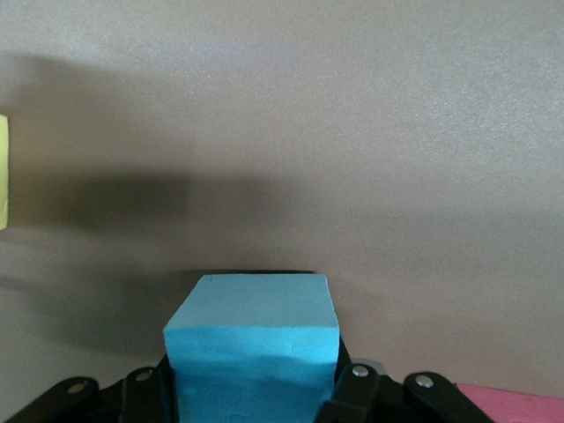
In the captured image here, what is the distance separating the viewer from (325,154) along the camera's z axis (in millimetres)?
167

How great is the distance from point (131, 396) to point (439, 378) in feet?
0.308

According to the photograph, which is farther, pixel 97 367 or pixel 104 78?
pixel 97 367

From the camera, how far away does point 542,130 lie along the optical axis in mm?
156

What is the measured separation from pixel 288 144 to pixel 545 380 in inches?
7.15

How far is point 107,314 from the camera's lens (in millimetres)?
194

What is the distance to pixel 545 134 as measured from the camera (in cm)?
15.6

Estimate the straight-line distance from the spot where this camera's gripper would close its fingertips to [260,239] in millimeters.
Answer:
48

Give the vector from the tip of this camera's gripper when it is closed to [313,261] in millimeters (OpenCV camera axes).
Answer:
(26, -35, 13)

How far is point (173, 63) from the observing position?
165 millimetres

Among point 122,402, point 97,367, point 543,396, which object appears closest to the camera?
point 122,402

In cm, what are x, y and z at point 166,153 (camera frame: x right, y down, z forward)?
(-6.0, -3.0, 17.4)

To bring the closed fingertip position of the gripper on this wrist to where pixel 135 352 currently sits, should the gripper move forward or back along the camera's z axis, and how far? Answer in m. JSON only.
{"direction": "forward", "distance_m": 0.033}

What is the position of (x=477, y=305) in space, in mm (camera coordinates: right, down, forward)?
(99, 47, 174)

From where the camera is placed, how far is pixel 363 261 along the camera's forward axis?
0.175 meters

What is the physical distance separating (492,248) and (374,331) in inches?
2.85

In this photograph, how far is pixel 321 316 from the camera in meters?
0.119

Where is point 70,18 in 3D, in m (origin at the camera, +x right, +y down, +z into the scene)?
(-0.105, -0.095, 0.166)

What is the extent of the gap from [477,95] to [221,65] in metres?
0.121

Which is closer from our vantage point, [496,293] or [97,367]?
[496,293]

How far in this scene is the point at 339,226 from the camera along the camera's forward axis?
6.79 inches

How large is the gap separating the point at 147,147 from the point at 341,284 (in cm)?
12.2

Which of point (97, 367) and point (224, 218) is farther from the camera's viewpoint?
point (97, 367)

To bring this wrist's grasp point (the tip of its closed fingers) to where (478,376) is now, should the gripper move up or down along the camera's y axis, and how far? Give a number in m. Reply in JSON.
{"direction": "down", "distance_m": 0.028}

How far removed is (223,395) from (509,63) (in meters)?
0.182

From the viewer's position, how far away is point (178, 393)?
12.2cm

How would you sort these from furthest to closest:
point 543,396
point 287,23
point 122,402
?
point 543,396
point 287,23
point 122,402
